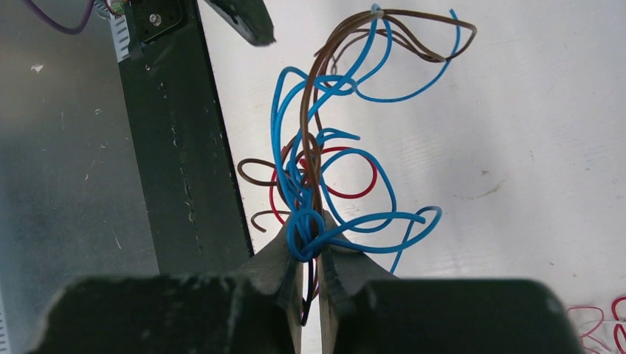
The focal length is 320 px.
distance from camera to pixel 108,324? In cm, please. roughly 3.0 cm
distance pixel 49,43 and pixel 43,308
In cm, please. roughly 38.3 cm
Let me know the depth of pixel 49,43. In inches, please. roughly 17.8 in
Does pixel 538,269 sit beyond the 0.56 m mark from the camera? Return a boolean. false
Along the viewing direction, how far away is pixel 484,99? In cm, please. roughly 26.5 cm
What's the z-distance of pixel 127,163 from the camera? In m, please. roughly 0.402 m
